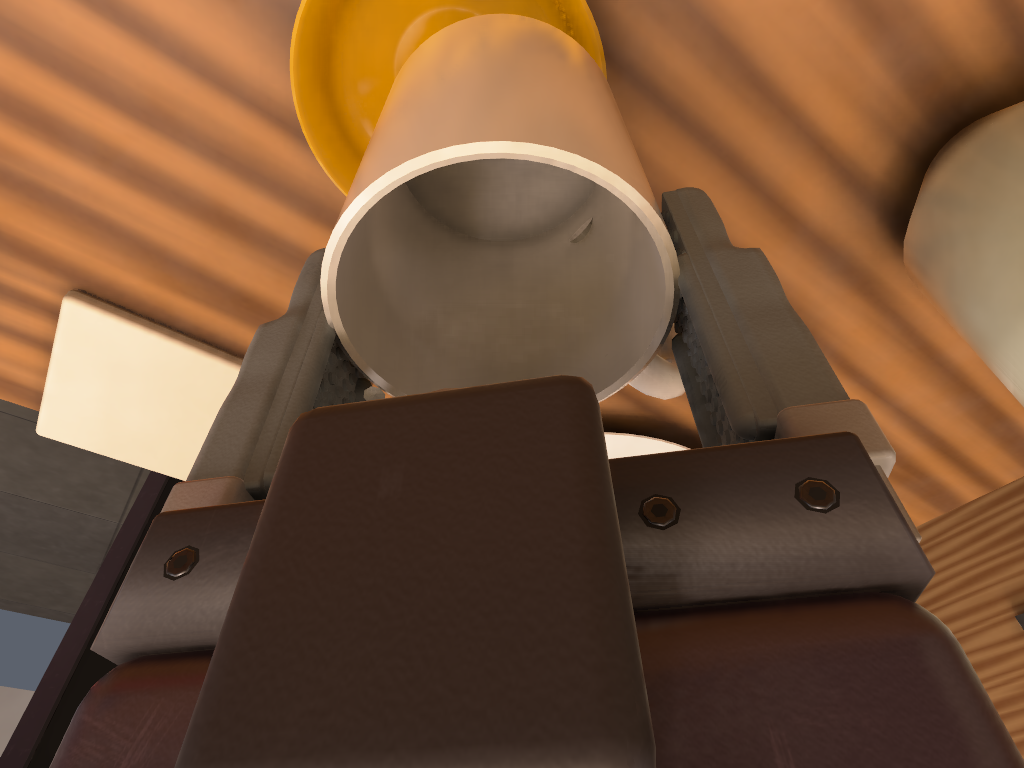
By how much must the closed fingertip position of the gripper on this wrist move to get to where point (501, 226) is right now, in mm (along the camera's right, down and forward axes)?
(-3, -22, 45)

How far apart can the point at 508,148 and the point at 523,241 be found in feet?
0.343

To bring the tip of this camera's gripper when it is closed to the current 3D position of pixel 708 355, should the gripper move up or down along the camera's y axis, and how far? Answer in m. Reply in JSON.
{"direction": "down", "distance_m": 0.027}

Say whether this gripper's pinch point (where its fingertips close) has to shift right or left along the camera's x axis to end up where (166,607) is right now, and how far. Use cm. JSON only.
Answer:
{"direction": "left", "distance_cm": 4.1}

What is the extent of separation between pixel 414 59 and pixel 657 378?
10.5 cm

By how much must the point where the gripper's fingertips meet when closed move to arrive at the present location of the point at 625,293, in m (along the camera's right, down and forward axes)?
(0.030, 0.008, -0.004)

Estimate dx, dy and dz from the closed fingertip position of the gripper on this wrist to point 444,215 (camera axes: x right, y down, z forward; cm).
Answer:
(-2.2, -2.5, 4.2)

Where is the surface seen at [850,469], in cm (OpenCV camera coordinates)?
(4.0, 1.0, 6.8)

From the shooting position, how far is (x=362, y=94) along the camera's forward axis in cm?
25.0

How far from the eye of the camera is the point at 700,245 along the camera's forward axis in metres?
0.122

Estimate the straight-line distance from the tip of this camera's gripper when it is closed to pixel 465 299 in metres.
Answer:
0.029

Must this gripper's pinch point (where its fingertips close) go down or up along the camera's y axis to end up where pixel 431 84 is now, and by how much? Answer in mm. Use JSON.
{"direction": "up", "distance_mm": 33}

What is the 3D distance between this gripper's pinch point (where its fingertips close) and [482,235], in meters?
0.052

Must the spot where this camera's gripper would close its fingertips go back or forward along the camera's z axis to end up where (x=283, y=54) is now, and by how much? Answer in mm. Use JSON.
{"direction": "forward", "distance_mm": 95}

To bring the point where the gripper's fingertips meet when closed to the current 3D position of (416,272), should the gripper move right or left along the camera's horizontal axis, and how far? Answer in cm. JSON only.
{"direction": "left", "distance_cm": 2.7}

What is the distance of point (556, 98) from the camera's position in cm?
11.7

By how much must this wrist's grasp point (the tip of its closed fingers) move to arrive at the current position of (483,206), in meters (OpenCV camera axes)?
(-0.009, -0.028, 0.039)

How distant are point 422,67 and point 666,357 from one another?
0.332ft

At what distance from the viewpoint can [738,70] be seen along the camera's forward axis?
0.847 feet

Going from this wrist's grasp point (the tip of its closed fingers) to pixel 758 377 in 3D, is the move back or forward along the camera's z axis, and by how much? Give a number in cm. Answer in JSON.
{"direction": "back", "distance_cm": 6.1}
